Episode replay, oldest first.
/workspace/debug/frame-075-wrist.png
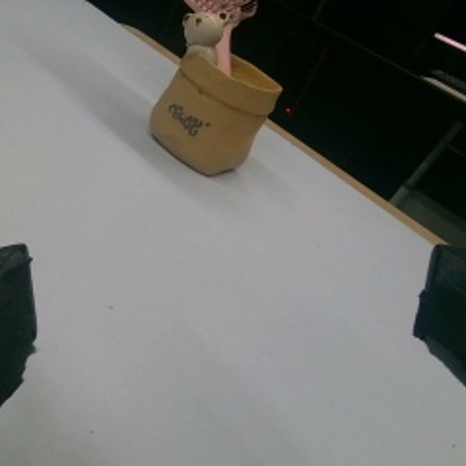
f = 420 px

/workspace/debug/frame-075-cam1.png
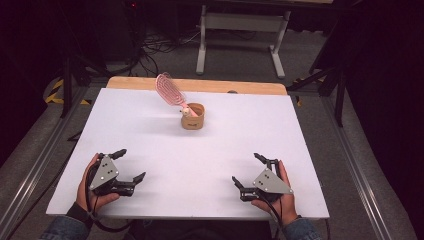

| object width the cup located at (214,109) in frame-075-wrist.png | 0.08 m |
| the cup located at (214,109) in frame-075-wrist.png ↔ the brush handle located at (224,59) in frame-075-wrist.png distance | 0.05 m |
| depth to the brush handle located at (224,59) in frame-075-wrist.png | 0.32 m |
